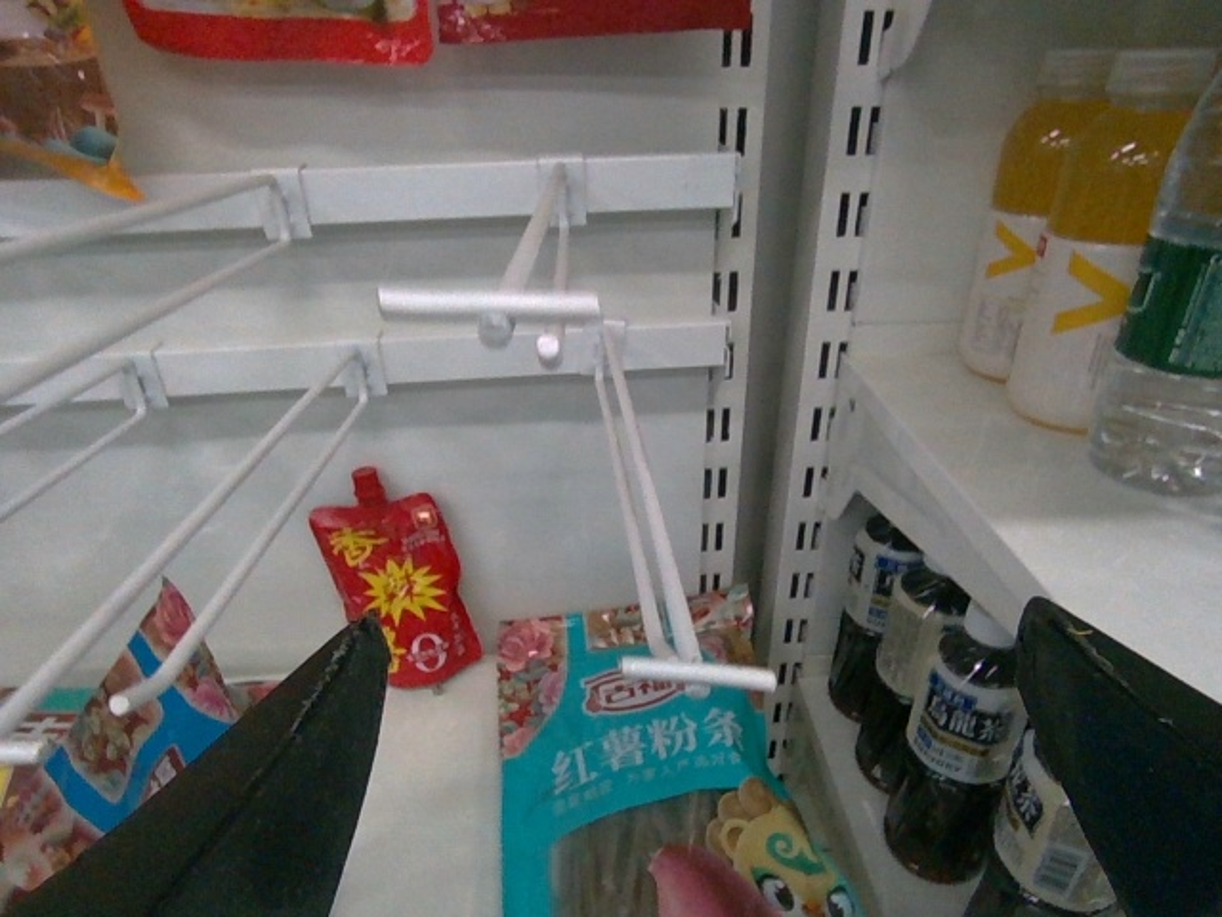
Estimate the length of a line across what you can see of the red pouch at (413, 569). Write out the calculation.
Physical size ≈ 8.8 cm
Edges: (343, 598), (455, 553)
Size in the image = √((455 − 343)² + (598 − 553)²) = 121 px
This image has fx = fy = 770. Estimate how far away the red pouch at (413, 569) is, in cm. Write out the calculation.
Depth = focal length × physical size / size in the image = 770 × 8.8 / 121 = 56.0 cm
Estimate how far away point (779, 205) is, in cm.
50.6
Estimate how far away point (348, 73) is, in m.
0.399
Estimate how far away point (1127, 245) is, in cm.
36.6
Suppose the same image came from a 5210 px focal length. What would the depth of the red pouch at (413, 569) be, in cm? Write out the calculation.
Depth = focal length × physical size / size in the image = 5210 × 8.8 / 121 = 378.9 cm
